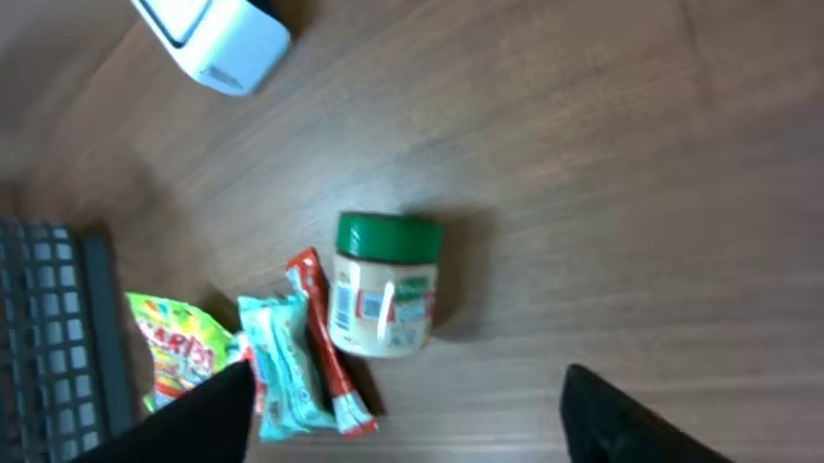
To put the white barcode scanner at the jar, which way in the frame must it move? Answer with up or down. -> Down.
Which way in the image, up or down, should the robot move the round green lid to put it at the white barcode scanner? -> Up.
The round green lid doesn't move. Which way, right or left, does the white barcode scanner need to travel in the image to reach it? -> Right.
in the frame, does the white barcode scanner sit left or right of the jar? -> Left.
If the gripper moves 2.6 inches forward, will its fingertips undershoot the round green lid? Write 1 for yes and 0 for no. -> 1
